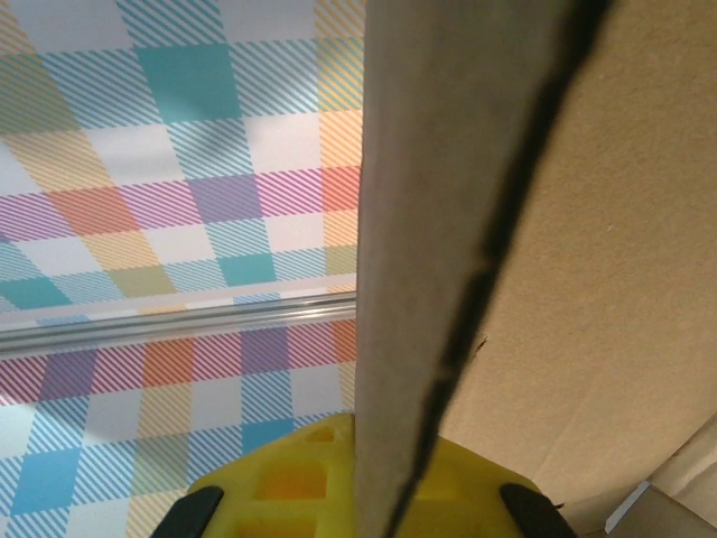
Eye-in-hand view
Calculate the distance from point (145,521) to point (207,289). In cm, please.
~37.2 centimetres.
What's the distance from my viewpoint to point (73,233) in cm?
~61.5 centimetres.
Distance between point (145,68) and point (113,147) please
In cm, please.
~11.6 centimetres.
Estimate the distance from the camera to point (207,289). In cm, please.
~78.2 centimetres.
I need to know which is nearer the camera, point (114,473) or point (113,147).
Point (113,147).
How far back from the lens is point (145,68) in cm?
~43.8 centimetres.
Next, the distance between point (114,473) and point (115,446). In cm, please.
~4.2 centimetres.
